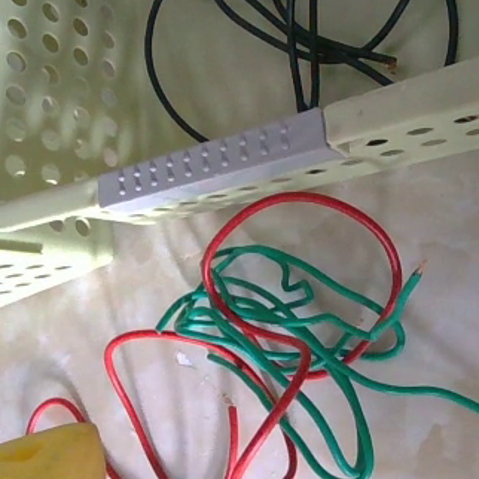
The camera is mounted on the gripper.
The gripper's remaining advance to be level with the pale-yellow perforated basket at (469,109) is 6.4cm.
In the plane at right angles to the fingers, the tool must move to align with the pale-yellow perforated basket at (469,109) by 4.1cm to the right and 4.0cm up.
